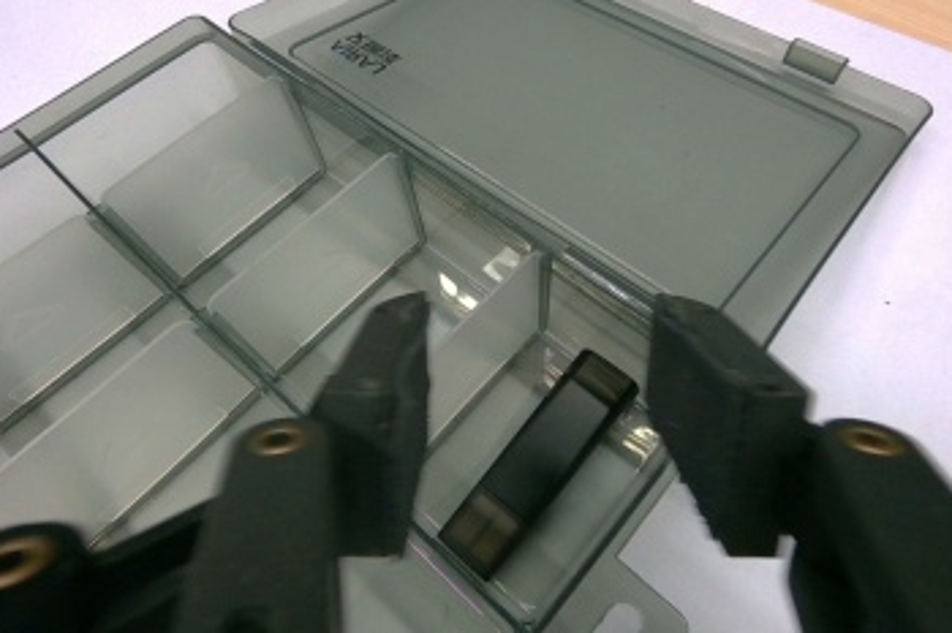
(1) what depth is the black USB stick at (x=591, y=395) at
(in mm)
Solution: Its depth is about 151 mm.
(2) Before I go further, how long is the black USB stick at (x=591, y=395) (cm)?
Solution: It's 6 cm long.
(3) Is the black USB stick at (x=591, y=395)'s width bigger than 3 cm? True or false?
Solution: false
